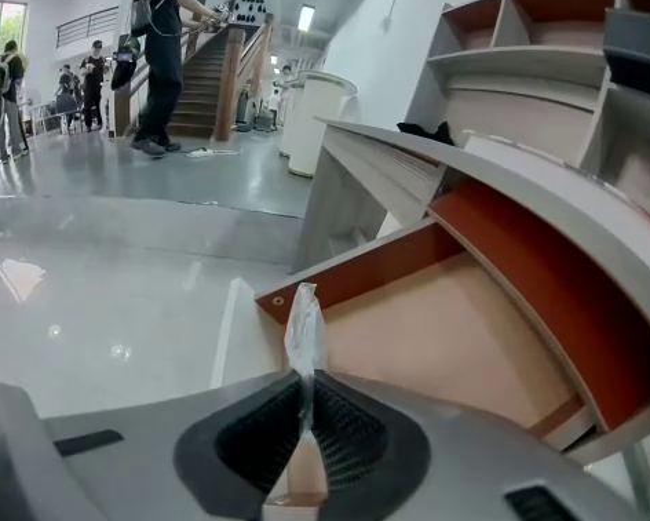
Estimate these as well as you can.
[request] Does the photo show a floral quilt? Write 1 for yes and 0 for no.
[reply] 0
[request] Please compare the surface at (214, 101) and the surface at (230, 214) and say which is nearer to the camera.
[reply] Going with the surface at (230, 214).
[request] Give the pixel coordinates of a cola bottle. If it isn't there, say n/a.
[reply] n/a
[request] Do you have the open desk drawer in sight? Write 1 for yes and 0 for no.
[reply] 1
